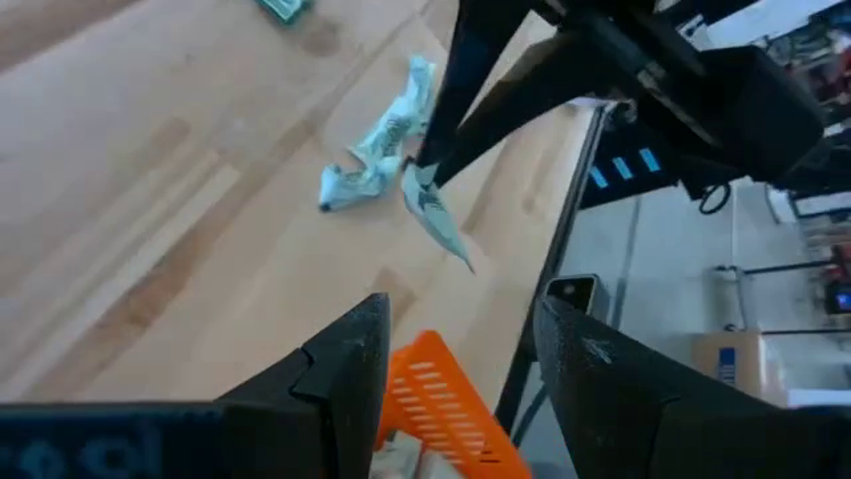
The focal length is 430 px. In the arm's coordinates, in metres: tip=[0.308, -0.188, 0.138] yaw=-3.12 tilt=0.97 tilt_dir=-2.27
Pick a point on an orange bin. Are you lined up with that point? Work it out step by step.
Orange bin: at (435, 410)
Where the gripper would land if it went straight down: (249, 350)
Error right in the image ≈ 0.090 m
Error up in the image ≈ -0.028 m
Image right, in the arm's axes = (cos(yaw), sin(yaw)) = (cos(-3.12), sin(-3.12)) = (-1.000, -0.022)
Image up, in the arm's axes = (-sin(yaw), cos(yaw)) = (0.022, -1.000)
Move = error right × image right + error up × image up = 0.090 × (-1.000, -0.022) + (-0.028) × (0.022, -1.000) = (-0.091, 0.026) m
Target = tip + move = (0.308, -0.188) + (-0.091, 0.026) = (0.217, -0.162) m
Distance to move = √((-0.091)² + 0.026²) = 0.095 m
Lined up (within 0.02 m)? 0.095 ≥ 0.02, so no
